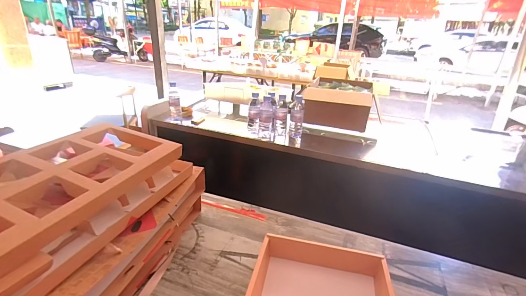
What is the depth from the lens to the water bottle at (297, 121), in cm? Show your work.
Opposite edges: (298, 94), (295, 146)
True size across the view: about 22.8 cm
Size in pixels = sqrt((298 - 295)^2 + (146 - 94)^2) = 52 px
Focal length: about 280 px
Depth = focal length * true size / size in pixels = 280 * 22.8 / 52 = 122.8 cm
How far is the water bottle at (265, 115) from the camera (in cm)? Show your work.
Opposite edges: (268, 95), (264, 140)
True size across the view: about 19.7 cm
Size in pixels = sqrt((268 - 264)^2 + (140 - 95)^2) = 45 px
Depth = focal length * true size / size in pixels = 280 * 19.7 / 45 = 122.6 cm
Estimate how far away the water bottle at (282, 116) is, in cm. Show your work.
Opposite edges: (283, 94), (278, 143)
True size across the view: about 21.7 cm
Size in pixels = sqrt((283 - 278)^2 + (143 - 94)^2) = 49 px
Depth = focal length * true size / size in pixels = 280 * 21.7 / 49 = 124.0 cm
